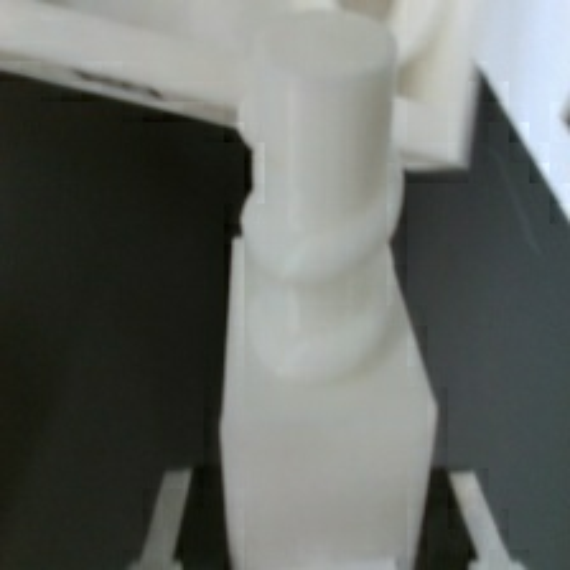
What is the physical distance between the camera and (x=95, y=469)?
126 mm

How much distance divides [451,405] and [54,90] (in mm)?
135

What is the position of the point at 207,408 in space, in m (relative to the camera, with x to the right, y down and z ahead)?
(-0.026, 0.023, 0.128)

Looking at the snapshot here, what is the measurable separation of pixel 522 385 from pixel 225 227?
105mm

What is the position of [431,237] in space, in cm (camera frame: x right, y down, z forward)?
(4.6, -0.8, 13.0)

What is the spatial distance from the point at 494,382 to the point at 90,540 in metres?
0.14

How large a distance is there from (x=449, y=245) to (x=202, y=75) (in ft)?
0.28

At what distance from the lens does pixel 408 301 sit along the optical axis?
13.2 centimetres

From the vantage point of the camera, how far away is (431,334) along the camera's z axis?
0.437 feet

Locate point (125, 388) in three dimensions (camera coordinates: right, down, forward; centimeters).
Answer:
(-5.1, 1.9, 12.5)

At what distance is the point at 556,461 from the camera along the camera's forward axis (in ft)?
0.46

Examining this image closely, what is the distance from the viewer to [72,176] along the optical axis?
11.8 cm

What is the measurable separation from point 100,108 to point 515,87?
0.13 meters

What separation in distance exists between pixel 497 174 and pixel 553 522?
0.07m

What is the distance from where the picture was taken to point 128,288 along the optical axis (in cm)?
12.2

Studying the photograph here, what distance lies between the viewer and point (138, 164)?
0.12 meters

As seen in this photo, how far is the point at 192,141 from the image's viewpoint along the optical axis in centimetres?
12.1

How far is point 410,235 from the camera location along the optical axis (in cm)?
13.0
